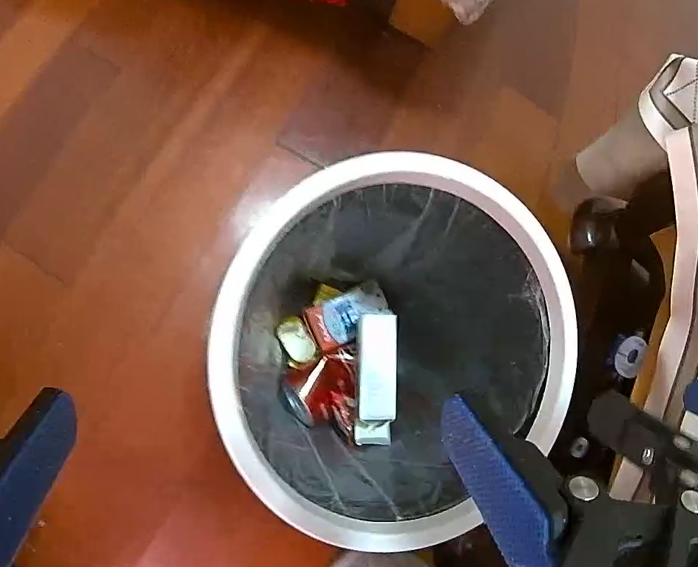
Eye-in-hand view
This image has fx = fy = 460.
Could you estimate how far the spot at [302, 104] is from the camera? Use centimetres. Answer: 56.9
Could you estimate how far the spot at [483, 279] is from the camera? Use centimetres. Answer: 35.7
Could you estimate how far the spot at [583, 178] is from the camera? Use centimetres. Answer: 60.9
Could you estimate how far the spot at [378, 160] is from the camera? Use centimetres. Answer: 27.4
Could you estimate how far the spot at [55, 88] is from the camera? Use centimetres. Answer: 49.5
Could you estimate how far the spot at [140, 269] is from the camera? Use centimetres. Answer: 49.5
